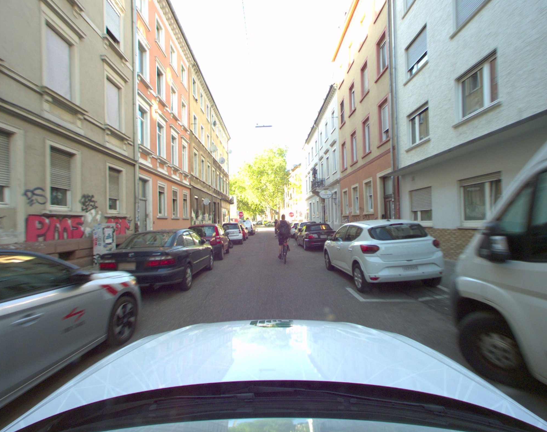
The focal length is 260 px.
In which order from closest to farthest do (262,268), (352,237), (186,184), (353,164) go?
1. (352,237)
2. (262,268)
3. (353,164)
4. (186,184)

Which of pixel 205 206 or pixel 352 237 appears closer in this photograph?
pixel 352 237

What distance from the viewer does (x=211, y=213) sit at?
93.0ft

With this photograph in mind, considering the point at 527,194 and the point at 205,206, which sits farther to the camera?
the point at 205,206

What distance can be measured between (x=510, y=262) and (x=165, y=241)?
19.5 ft

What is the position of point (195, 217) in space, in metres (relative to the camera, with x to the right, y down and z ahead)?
(-6.64, 0.13, 22.15)

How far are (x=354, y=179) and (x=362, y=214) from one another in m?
2.55

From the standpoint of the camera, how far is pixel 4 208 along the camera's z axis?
619cm

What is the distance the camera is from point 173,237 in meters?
6.11

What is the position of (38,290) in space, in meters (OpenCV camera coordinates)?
(-2.14, 0.67, 2.35)

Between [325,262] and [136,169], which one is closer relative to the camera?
[325,262]

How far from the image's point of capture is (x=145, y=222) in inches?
529

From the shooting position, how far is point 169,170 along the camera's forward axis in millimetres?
16560

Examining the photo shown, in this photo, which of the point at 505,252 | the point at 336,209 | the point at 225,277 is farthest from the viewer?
the point at 336,209

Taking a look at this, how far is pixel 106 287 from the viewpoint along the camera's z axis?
10.5 feet

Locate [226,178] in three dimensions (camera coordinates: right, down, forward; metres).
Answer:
(-7.02, -5.35, 38.69)

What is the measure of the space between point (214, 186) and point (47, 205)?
23.9 meters

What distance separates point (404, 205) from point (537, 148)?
983 centimetres

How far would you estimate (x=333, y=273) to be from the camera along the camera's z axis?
7.72 meters

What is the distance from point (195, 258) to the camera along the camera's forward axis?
22.2 feet

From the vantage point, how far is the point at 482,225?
2408 millimetres

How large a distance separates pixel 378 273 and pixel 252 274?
349 centimetres

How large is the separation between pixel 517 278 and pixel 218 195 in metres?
31.8
